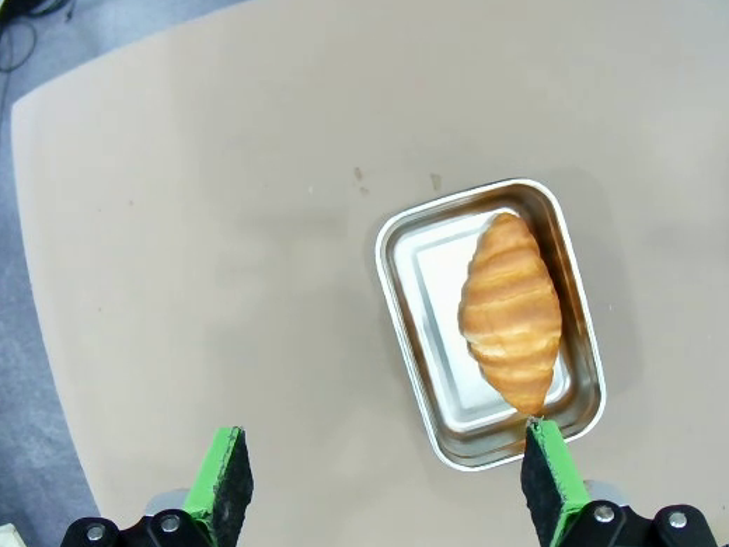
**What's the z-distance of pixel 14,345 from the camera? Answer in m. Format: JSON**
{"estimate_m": 1.283}

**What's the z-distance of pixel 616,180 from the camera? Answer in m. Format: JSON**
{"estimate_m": 0.362}

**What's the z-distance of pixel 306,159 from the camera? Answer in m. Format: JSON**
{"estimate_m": 0.378}

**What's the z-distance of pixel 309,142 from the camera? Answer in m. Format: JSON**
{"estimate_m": 0.377}

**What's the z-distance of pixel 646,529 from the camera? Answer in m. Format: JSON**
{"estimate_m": 0.089}

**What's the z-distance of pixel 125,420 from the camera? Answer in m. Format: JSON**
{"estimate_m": 0.398}

